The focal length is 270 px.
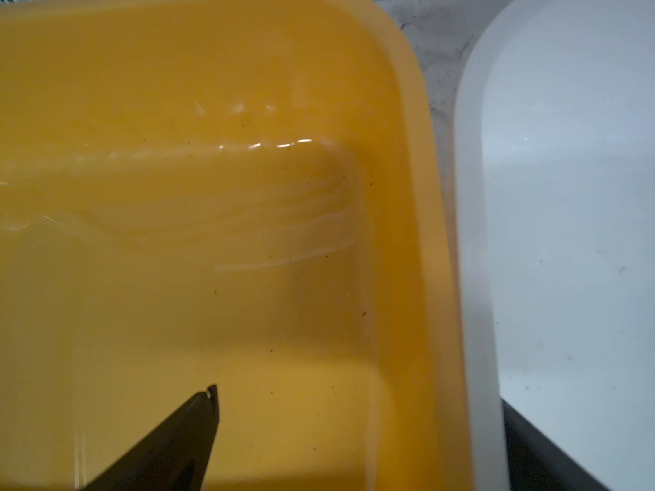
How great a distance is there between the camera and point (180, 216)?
0.495 ft

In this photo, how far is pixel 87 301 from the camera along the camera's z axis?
0.15 metres

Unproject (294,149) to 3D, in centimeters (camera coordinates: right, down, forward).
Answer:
(-1.7, -4.7, 14.7)

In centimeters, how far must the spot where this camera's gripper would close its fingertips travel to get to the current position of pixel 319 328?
4.6

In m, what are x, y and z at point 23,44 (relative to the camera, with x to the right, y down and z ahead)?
(-0.112, -0.070, 0.108)

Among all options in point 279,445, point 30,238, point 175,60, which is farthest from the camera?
point 30,238

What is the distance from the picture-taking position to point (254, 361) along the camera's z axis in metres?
0.14

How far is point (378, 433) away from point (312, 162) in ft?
0.43

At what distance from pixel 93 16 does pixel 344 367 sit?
161 millimetres

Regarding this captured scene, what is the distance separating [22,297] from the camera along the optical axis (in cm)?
15.5

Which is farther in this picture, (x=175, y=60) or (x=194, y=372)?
(x=194, y=372)

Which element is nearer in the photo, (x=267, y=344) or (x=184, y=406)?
(x=184, y=406)

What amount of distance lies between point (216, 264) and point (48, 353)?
9.9cm

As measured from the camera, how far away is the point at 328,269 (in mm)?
140

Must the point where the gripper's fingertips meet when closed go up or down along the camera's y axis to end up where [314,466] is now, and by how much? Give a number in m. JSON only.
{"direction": "down", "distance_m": 0.046}

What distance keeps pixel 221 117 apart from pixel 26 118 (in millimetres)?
93

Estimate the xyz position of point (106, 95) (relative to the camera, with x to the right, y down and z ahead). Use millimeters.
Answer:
(-99, -63, 128)

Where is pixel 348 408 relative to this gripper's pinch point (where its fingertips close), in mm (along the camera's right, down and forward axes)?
(6, 21, 36)

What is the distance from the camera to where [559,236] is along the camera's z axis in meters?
0.12

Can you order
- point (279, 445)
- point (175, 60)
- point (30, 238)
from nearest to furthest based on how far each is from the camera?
point (175, 60) → point (279, 445) → point (30, 238)

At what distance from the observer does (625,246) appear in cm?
11.7

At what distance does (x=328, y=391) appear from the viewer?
0.435 ft

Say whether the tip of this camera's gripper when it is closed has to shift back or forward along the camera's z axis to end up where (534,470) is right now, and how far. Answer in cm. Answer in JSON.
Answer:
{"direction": "back", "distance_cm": 3.1}

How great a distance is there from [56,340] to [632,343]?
0.28m

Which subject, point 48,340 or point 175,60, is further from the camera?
point 48,340

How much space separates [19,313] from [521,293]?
10.12 inches

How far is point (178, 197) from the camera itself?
15.2 cm
